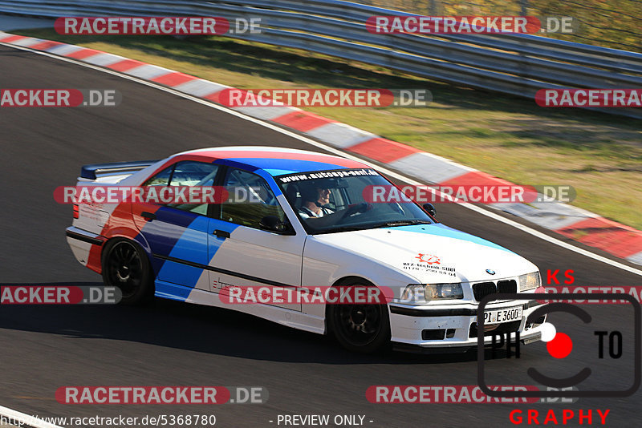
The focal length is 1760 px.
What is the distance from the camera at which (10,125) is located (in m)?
27.3

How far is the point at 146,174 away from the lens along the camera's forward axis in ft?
54.2

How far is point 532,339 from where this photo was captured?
46.0 ft

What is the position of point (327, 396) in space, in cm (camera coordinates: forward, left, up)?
(1199, -5, -125)

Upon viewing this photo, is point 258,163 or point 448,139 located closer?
point 258,163

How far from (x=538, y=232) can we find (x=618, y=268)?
2.18 metres

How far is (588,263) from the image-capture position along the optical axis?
18.9 meters

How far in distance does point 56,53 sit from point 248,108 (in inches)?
293

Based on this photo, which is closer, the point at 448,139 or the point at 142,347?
the point at 142,347

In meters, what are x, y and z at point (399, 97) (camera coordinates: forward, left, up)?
(32.34, -1.44, 2.15)

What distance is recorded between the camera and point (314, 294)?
1387cm

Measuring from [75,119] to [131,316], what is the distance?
1283cm

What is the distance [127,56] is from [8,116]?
779 cm

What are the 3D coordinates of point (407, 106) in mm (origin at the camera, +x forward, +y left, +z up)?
(31281, -1536, 1922)

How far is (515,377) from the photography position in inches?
505

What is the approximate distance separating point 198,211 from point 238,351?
1.99 metres

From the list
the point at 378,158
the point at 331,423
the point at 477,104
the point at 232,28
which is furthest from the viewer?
the point at 232,28

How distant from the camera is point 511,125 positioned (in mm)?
29125

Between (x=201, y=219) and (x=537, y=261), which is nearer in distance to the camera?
(x=201, y=219)

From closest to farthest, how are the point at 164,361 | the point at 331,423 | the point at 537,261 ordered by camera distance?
the point at 331,423, the point at 164,361, the point at 537,261

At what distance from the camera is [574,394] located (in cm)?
1218

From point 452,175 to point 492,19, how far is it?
1187 cm

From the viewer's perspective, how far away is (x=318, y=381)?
1248 centimetres
